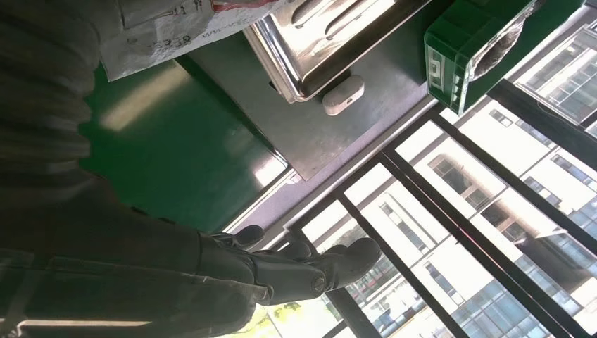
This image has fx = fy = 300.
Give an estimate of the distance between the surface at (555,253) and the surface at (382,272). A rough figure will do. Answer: 4 ft
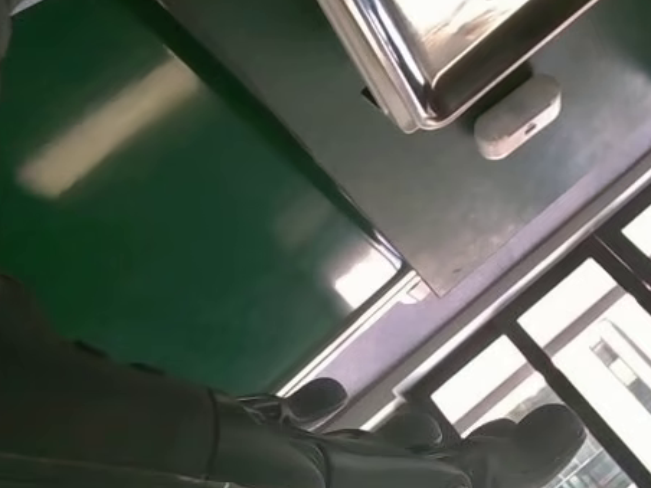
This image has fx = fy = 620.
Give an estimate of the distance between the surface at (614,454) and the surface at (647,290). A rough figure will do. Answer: 2 ft
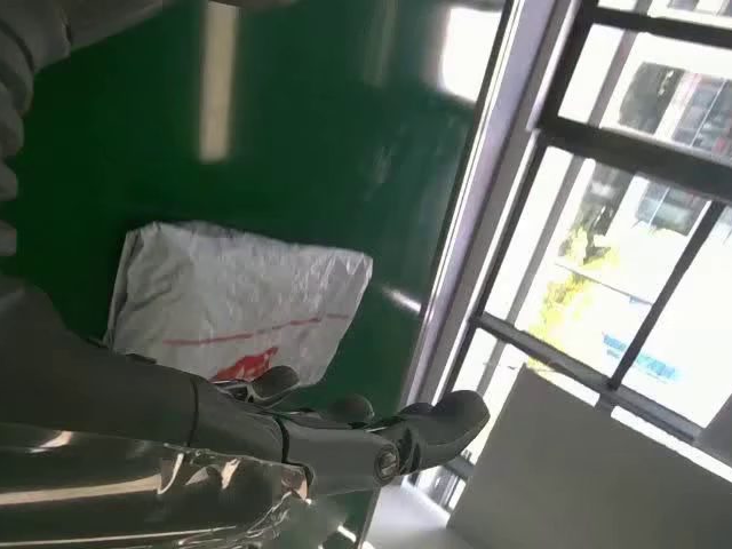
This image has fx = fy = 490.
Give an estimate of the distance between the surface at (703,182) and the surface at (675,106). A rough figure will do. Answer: 1 ft
